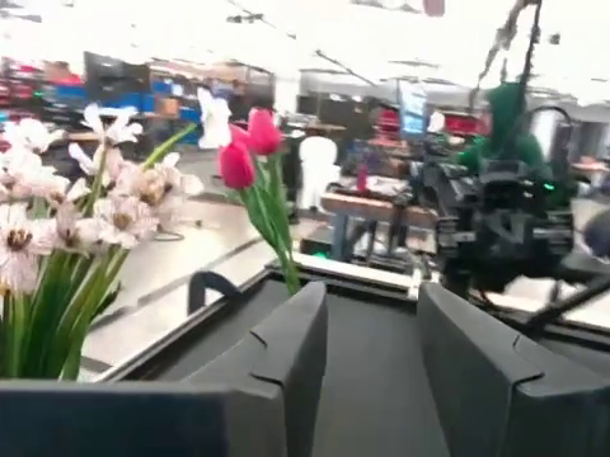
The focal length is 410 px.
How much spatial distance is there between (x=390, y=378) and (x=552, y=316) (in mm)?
348

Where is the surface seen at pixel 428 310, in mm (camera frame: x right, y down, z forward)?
(28, 19, 91)

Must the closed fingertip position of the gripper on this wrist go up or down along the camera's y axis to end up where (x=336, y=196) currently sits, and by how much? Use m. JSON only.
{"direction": "up", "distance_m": 0.168}

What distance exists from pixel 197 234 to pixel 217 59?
7.811 ft

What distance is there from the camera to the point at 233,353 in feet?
0.224

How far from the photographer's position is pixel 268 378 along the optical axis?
0.060m

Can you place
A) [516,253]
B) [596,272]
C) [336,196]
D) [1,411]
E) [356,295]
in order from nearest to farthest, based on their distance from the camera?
1. [1,411]
2. [516,253]
3. [596,272]
4. [356,295]
5. [336,196]

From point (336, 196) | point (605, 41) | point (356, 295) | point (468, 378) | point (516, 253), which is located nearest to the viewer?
point (468, 378)

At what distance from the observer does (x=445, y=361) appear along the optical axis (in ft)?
0.268

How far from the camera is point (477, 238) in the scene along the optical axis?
0.540m

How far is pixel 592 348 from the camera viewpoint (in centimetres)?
65.4

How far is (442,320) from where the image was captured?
0.082 meters

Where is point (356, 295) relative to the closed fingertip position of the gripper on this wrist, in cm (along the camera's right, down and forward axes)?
(8.3, 11.2, 70.0)

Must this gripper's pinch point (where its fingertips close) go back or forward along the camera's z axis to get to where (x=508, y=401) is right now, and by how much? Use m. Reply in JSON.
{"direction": "back", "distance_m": 0.052}

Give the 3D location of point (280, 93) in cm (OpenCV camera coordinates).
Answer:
(-29.7, -167.4, 515.1)

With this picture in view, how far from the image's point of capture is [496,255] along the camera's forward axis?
1.721 feet

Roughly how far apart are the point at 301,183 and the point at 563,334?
434.4cm

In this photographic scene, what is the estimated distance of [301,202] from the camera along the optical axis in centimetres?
499.0

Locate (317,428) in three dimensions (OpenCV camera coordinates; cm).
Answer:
(1.4, 22.3, 45.6)

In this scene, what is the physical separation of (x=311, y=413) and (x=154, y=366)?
523 mm

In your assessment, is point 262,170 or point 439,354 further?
point 262,170

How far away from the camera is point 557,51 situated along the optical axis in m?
3.878

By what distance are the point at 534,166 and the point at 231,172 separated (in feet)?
1.412

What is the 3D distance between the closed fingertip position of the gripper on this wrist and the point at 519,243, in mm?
472

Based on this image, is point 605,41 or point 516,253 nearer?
point 516,253

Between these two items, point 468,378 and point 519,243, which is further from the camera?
point 519,243

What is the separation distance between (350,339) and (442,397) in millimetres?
581
